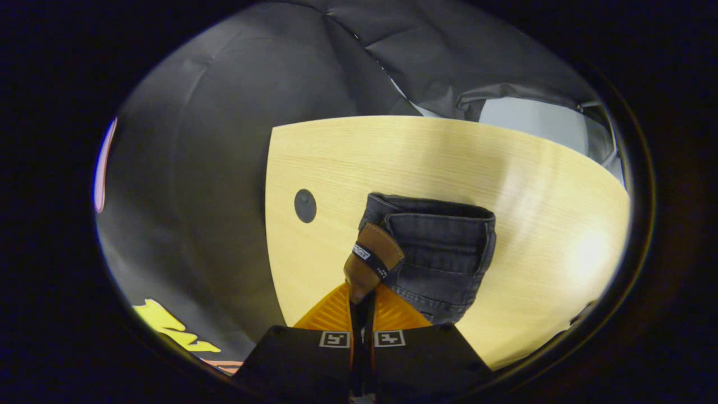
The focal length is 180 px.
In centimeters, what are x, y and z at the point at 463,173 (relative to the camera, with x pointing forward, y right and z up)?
(11.9, 7.8, 2.8)

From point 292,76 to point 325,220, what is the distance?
36.6cm

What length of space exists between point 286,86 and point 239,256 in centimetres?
46.9

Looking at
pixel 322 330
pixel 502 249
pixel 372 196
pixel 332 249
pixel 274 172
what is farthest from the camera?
pixel 274 172

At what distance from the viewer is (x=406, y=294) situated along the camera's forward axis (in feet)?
0.47

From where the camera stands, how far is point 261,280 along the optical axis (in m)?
0.44

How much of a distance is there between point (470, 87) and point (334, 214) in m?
0.57

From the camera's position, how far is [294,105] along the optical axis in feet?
1.08

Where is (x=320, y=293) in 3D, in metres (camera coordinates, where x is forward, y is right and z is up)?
(0.275, -0.069, -0.171)

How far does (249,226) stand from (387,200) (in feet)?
1.18

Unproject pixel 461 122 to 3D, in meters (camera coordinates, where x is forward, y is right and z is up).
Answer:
(0.109, 0.078, 0.073)

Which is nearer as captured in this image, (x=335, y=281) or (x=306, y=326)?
(x=306, y=326)

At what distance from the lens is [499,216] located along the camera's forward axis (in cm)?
10.7

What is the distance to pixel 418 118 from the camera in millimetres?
128

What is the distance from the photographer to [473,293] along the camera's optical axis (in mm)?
113

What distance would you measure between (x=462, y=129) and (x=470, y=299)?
0.16m

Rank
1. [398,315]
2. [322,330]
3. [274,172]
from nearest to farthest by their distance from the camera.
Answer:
[322,330] < [398,315] < [274,172]

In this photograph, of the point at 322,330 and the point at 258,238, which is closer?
the point at 322,330

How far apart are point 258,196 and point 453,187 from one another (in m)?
0.39

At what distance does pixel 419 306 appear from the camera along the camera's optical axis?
13.6 centimetres

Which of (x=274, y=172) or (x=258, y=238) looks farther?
(x=258, y=238)

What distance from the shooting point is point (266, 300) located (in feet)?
1.51

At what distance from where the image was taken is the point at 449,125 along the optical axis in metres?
0.12
